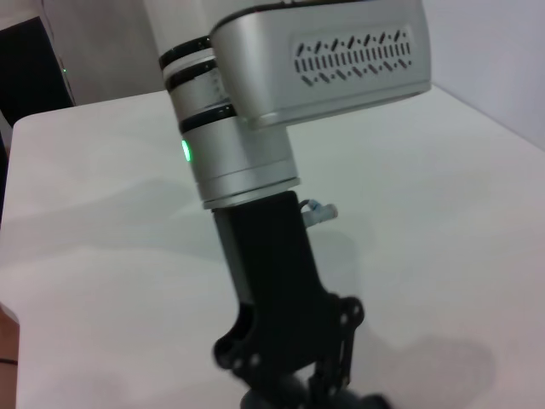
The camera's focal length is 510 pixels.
[request] is the surface at 164,165 more distant from the lens than the surface at 429,206
Return a boolean.
[reply] true
[request] Determine whether the surface at 423,336 is located at a distance greater than 0.6 meters from the camera. Return a boolean.
[reply] false
[request] Calculate the distance from the surface at 38,37 to the surface at 164,165. In m, please.
[reply] 0.856 meters
[request] Work out how far the surface at 429,206 is from the surface at 490,15. In m, please.
[reply] 0.259 meters
